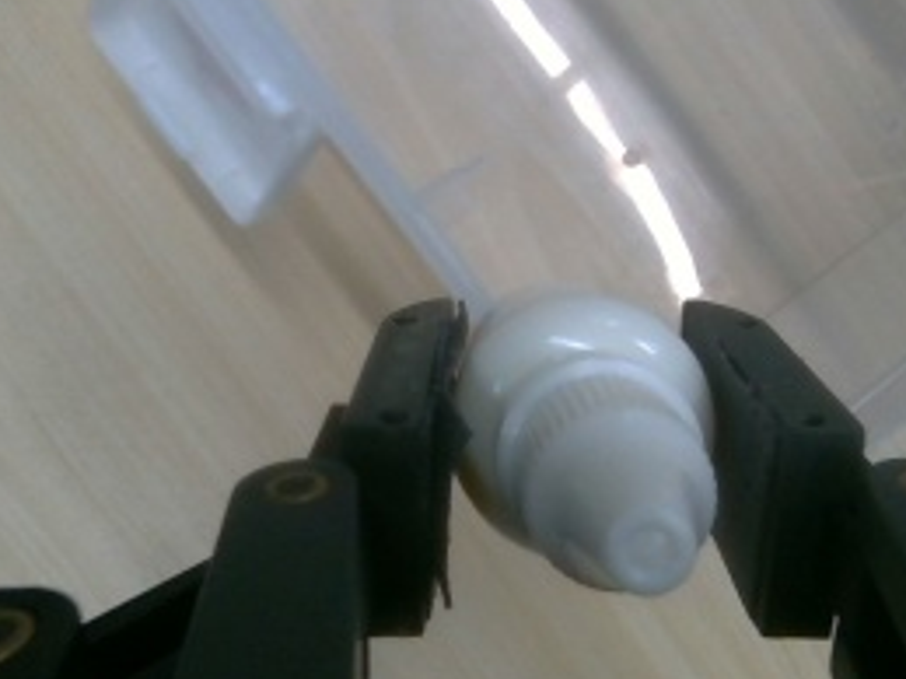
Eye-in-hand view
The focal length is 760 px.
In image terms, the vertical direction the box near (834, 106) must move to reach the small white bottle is down.
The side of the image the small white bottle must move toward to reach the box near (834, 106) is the right.
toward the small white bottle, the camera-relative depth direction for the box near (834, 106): closer
